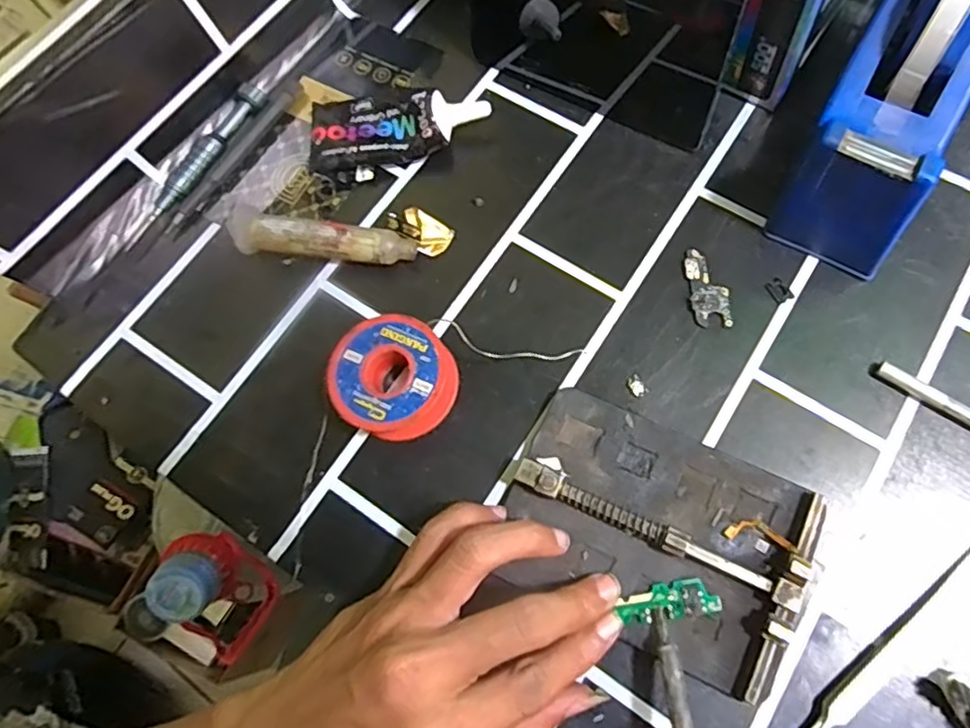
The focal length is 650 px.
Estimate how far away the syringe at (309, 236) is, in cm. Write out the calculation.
Opposite edges: (226, 227), (417, 257)
Actual span across the line of sight ~ 9.9 cm
Span in pixels = sqrt((417 - 226)**2 + (257 - 227)**2) = 193 px
Distance = focal length * actual span / span in pixels = 650 * 9.9 / 193 = 33.3 cm
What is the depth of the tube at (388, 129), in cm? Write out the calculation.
Opposite edges: (310, 137), (491, 115)
Actual span across the line of sight ~ 10.2 cm
Span in pixels = sqrt((491 - 310)**2 + (137 - 115)**2) = 182 px
Distance = focal length * actual span / span in pixels = 650 * 10.2 / 182 = 36.4 cm
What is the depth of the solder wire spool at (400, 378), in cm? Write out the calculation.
Opposite edges: (325, 378), (459, 378)
Actual span across the line of sight ~ 6.4 cm
Span in pixels = 459 - 325 = 134 px
Distance = focal length * actual span / span in pixels = 650 * 6.4 / 134 = 31.0 cm
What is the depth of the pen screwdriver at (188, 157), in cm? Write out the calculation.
Opposite edges: (255, 86), (128, 249)
Actual span across the line of sight ~ 11.6 cm
Span in pixels = sqrt((255 - 128)**2 + (249 - 86)**2) = 207 px
Distance = focal length * actual span / span in pixels = 650 * 11.6 / 207 = 36.4 cm
